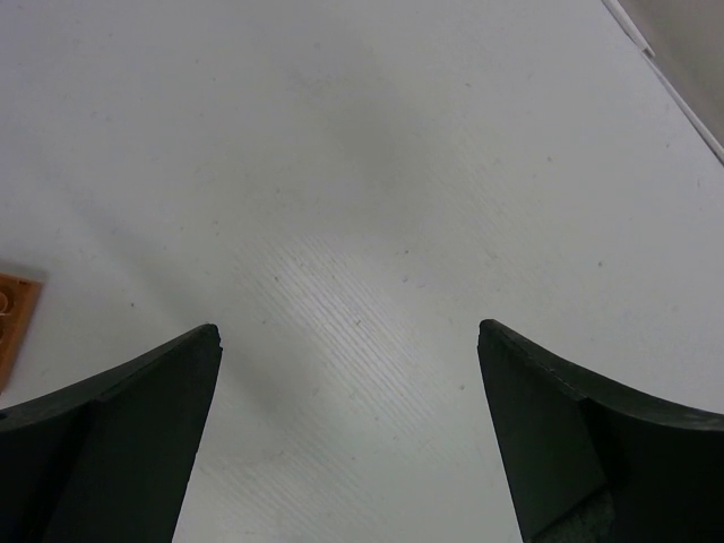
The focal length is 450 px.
Say whether the orange-brown lego is less than 500 millimeters from the pincer tips.
Answer:
yes
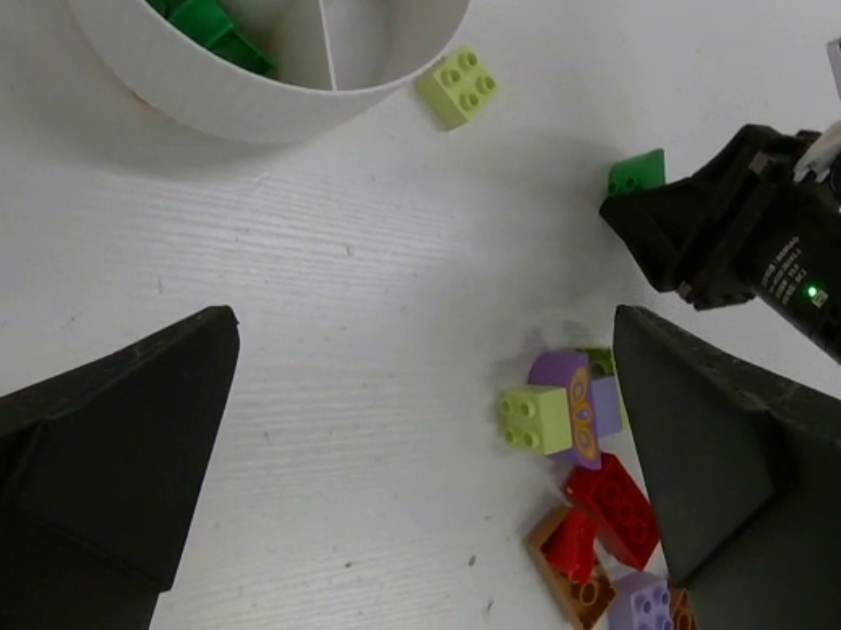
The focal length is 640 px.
Say whether the green lego at x=461, y=86 is less than 170 millimeters from the pincer tips.
Answer:
no
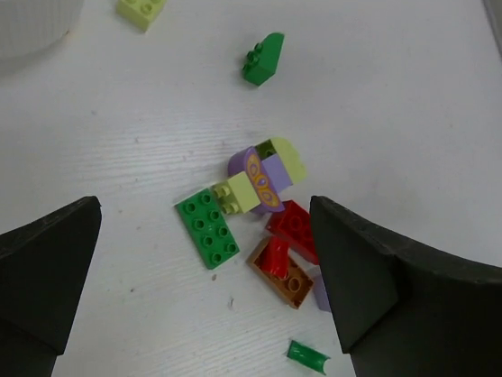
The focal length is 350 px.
Say whether the lilac brick at x=272, y=164 is less than 80 millimeters from the pincer tips.
Answer:
no
